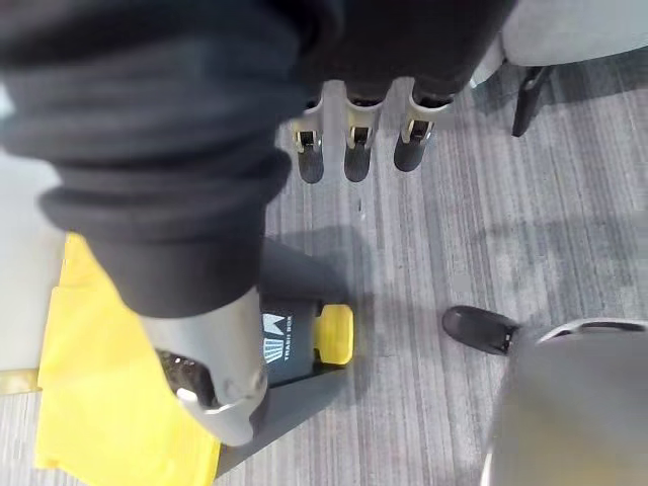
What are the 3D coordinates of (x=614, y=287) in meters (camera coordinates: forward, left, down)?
(0.484, -0.481, 0.051)

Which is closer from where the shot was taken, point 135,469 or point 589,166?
point 135,469

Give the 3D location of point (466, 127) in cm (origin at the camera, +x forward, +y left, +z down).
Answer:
(64.0, -31.8, -27.0)

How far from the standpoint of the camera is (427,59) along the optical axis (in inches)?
2.38

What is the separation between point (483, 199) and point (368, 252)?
9.82 inches

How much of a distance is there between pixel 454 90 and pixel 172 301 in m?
0.110

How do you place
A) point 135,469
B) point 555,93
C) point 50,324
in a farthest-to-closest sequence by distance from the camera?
point 555,93, point 50,324, point 135,469

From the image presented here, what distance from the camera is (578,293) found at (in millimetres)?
503

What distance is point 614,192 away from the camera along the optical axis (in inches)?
20.10

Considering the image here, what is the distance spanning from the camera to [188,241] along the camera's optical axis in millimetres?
51

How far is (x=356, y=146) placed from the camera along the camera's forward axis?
0.174 m

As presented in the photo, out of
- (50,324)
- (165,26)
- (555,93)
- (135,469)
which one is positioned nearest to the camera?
(165,26)

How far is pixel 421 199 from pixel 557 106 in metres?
0.297

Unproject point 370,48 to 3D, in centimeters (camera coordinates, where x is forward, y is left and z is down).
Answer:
(5.5, -1.0, -3.8)

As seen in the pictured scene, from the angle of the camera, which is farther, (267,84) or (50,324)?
(50,324)

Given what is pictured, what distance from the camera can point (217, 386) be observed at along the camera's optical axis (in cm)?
8.7

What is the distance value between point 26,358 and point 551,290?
809 mm

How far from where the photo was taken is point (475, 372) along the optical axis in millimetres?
538

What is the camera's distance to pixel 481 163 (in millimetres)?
612

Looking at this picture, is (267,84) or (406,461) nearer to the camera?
(267,84)

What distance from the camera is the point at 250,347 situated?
0.283 feet

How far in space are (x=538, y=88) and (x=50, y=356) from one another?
867mm

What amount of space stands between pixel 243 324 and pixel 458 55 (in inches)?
2.97
